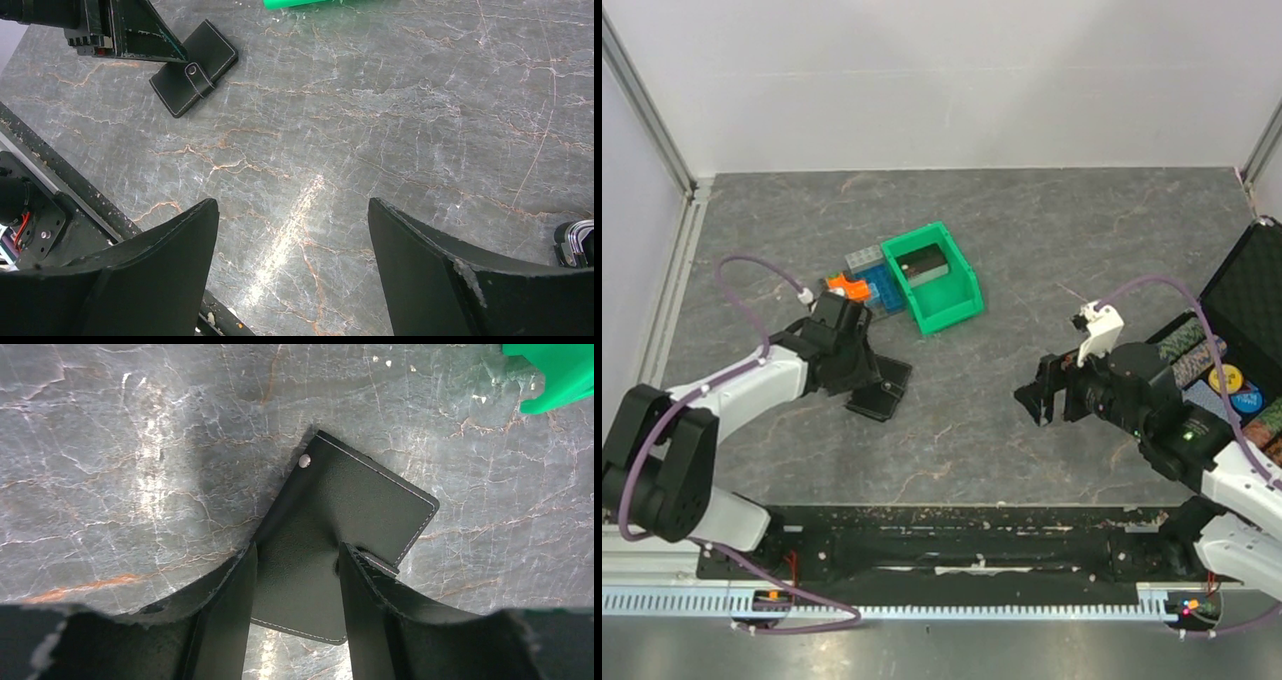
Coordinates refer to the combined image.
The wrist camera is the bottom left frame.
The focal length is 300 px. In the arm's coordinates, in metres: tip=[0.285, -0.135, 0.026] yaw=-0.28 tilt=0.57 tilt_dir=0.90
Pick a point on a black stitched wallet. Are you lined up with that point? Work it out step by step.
Black stitched wallet: pixel (365, 501)
Spot straight below the gripper: (295, 545)
Offset right in the picture ≈ 0.037 m
Offset up in the picture ≈ 0.021 m
Picture right, in the arm's axes = (cos(yaw), sin(yaw)) = (cos(-0.28), sin(-0.28)) = (0.961, -0.276)
Picture up, in the arm's axes = (-sin(yaw), cos(yaw)) = (0.276, 0.961)
Move = offset right * picture right + offset up * picture up = 0.037 * (0.961, -0.276) + 0.021 * (0.276, 0.961) = (0.041, 0.010) m
Target = tip + move = (0.285, -0.135) + (0.041, 0.010) = (0.326, -0.125) m
Length of the move = sqrt(0.041^2 + 0.010^2) = 0.042 m
Lined up (within 0.02 m)? 0.042 >= 0.02, so no
